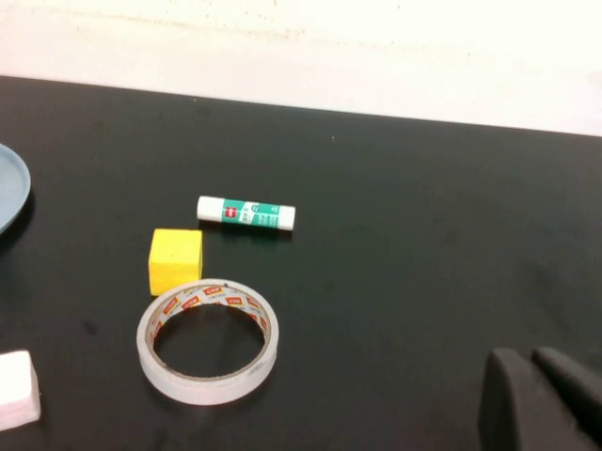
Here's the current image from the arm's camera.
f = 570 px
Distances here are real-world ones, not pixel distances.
How long would a straight line from the spot at pixel (340, 431) to the spot at pixel (112, 203) be?
283 millimeters
What distance separates the spot at pixel (43, 242) from the camera?
459 millimeters
What's the as-the-crow-flies distance from the spot at pixel (43, 242) to the spot at pixel (320, 136)?
306 millimeters
How far from the camera would you say the spot at pixel (43, 160) is?
543 millimeters
Give me the depth of the spot at pixel (340, 431).
359 millimeters
